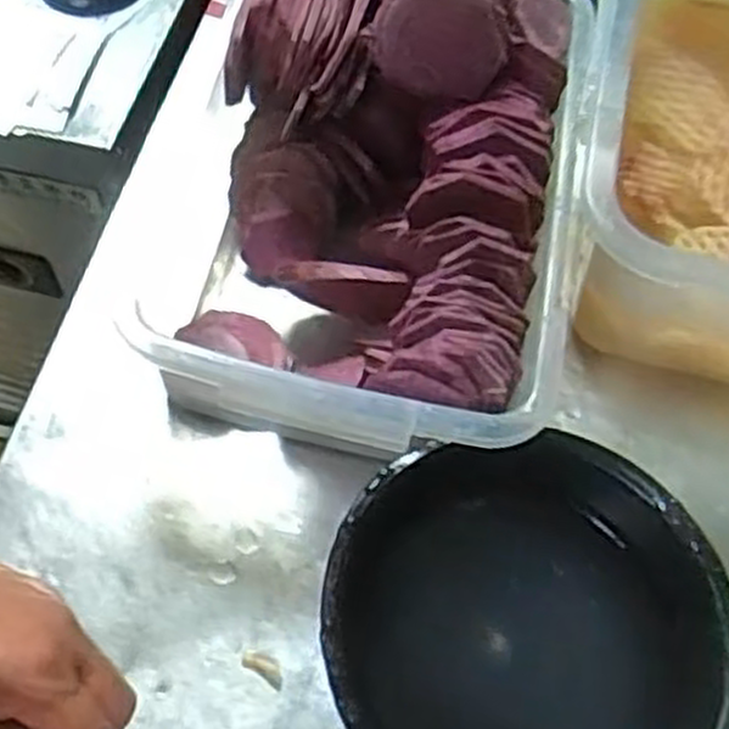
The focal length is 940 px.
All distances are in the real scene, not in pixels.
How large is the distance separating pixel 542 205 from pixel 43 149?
327mm

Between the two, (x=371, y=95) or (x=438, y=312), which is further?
(x=371, y=95)

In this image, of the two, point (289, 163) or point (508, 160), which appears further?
point (289, 163)

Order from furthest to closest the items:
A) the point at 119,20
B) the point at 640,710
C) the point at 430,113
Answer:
the point at 119,20
the point at 430,113
the point at 640,710

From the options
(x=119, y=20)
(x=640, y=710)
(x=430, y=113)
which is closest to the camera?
(x=640, y=710)

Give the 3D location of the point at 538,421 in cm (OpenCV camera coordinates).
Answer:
(8.0, 2.5, 44.9)

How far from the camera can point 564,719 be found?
45.7cm

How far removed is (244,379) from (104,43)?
1.039 ft

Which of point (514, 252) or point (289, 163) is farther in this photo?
point (289, 163)

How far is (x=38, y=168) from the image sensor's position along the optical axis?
626 mm

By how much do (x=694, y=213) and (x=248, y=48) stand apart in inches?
10.71

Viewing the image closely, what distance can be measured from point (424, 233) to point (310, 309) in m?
0.101

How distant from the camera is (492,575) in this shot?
47.1 centimetres

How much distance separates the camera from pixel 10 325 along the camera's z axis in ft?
2.955

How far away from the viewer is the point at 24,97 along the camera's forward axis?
1.914 feet

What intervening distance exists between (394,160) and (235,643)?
267mm

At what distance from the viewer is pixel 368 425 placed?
43.3 cm

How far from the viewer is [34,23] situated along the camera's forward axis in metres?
0.618

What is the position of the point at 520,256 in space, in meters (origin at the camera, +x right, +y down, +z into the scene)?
(0.077, -0.055, 0.470)

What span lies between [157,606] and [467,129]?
0.954 ft

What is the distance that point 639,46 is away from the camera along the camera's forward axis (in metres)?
0.597

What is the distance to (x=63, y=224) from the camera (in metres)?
0.694

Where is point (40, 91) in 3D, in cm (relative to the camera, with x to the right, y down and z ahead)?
(-21.0, -17.7, 58.2)
